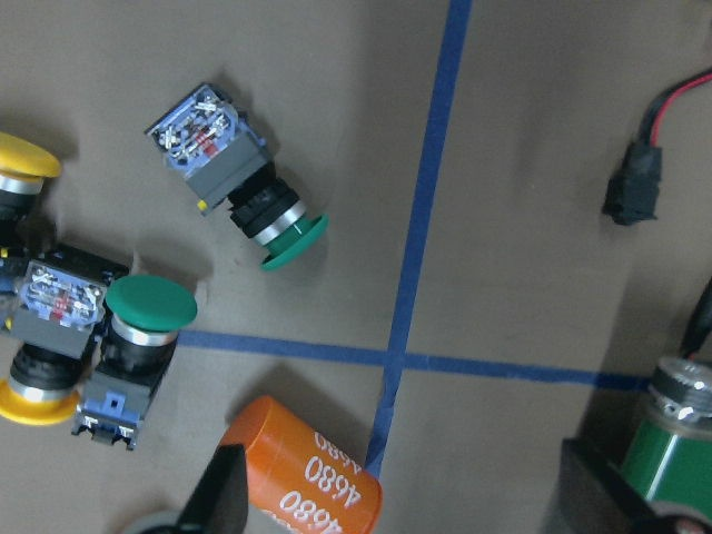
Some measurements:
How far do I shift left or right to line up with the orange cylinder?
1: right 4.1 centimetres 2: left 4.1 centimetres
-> 2
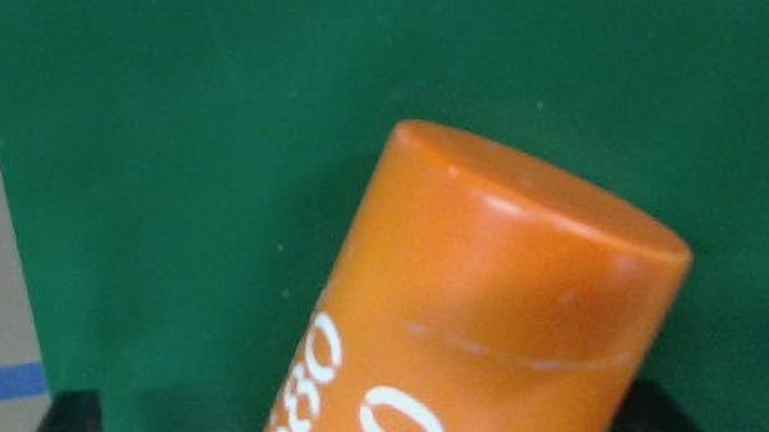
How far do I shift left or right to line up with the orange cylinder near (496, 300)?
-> Right 1.6 centimetres.
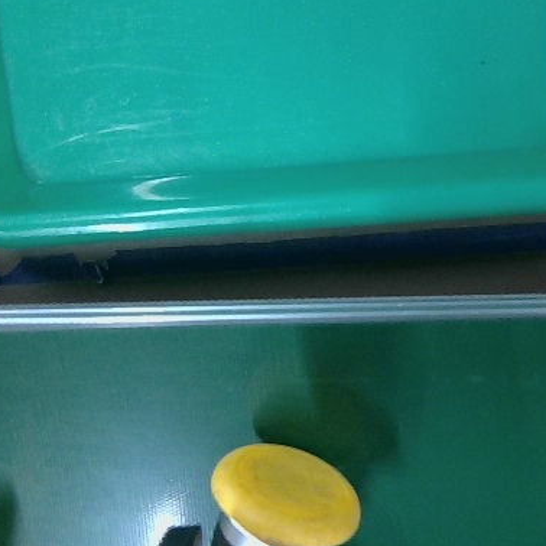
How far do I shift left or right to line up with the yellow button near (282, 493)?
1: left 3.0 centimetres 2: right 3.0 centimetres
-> 1
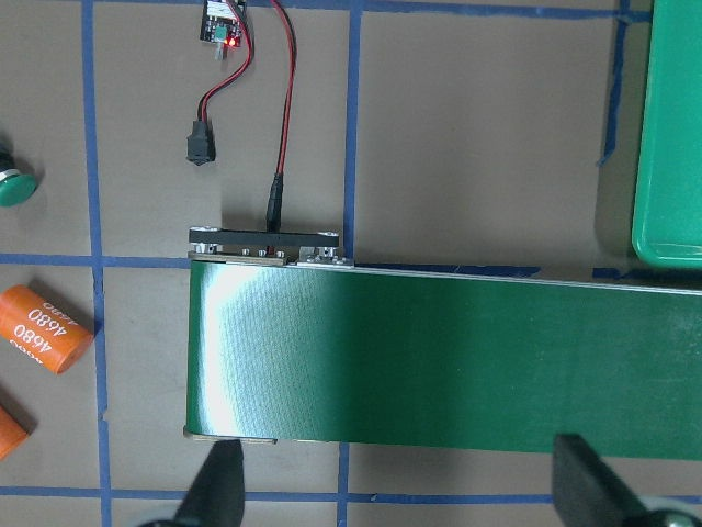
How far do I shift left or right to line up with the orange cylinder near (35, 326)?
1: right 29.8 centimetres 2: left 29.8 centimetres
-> 2
